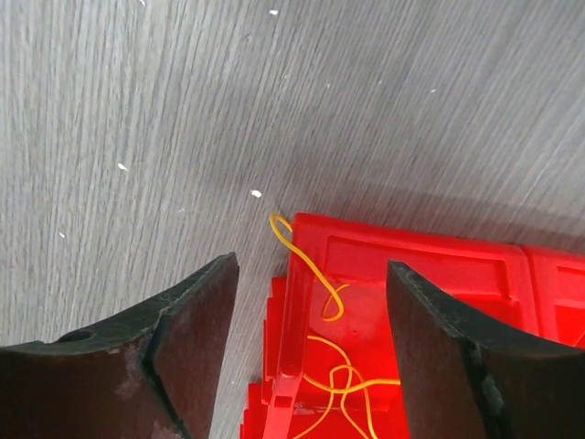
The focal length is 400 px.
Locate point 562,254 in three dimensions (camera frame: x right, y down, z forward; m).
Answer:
(0.141, 0.018, 0.196)

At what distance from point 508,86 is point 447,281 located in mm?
96

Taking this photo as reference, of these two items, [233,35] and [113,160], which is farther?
[113,160]

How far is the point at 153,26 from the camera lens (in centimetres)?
15.7

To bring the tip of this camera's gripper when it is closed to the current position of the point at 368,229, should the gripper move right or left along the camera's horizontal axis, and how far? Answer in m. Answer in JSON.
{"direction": "right", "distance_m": 0.029}

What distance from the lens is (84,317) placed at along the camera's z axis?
0.743 feet

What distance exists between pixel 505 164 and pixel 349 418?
19.7 centimetres

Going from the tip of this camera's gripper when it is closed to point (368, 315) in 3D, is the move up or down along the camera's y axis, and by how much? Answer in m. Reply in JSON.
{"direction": "down", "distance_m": 0.043}

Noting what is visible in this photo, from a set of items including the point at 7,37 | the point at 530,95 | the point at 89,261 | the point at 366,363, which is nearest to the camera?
the point at 7,37

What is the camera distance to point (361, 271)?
0.172 meters

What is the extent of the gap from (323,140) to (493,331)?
0.418ft

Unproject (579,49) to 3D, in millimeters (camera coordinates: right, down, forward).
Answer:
(133, -79, 173)

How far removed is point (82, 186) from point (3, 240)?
0.168 feet

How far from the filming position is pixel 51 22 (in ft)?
0.506

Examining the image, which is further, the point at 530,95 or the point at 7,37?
the point at 530,95

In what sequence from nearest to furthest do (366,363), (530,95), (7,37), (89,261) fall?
(7,37)
(530,95)
(89,261)
(366,363)

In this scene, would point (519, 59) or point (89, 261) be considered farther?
point (89, 261)

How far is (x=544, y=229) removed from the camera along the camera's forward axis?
0.223 meters

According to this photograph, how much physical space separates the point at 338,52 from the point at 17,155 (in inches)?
5.74

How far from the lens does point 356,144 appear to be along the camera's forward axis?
0.619 feet

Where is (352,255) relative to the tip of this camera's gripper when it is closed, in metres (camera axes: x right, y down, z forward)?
(0.020, -0.001, 0.023)

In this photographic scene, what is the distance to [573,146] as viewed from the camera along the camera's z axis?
19.8 cm

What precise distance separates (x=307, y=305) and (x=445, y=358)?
8.8cm

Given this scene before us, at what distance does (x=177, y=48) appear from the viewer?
0.530 ft

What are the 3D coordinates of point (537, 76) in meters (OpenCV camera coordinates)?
(0.115, -0.068, 0.178)

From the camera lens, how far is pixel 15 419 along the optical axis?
47mm

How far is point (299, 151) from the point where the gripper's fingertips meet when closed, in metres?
0.063
